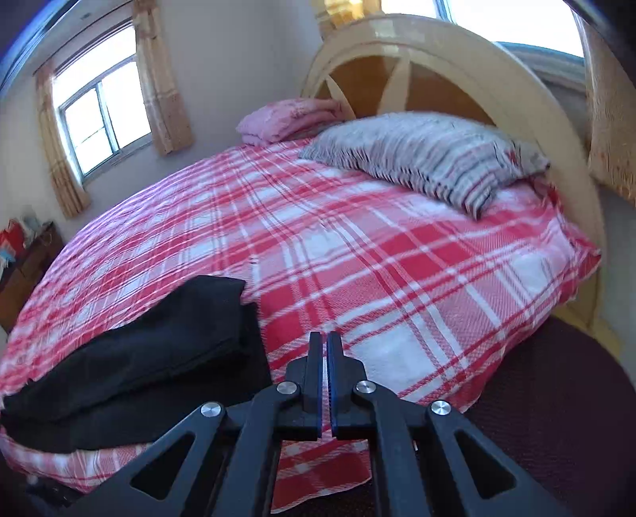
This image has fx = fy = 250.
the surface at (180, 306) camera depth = 0.219 m
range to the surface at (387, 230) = 0.265 m
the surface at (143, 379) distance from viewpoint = 0.160 m
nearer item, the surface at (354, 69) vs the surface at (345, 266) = The surface at (345, 266)
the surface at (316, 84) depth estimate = 1.124 m
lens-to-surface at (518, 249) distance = 0.196 m
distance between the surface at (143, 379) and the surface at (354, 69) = 1.202 m
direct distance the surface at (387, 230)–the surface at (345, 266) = 0.075 m
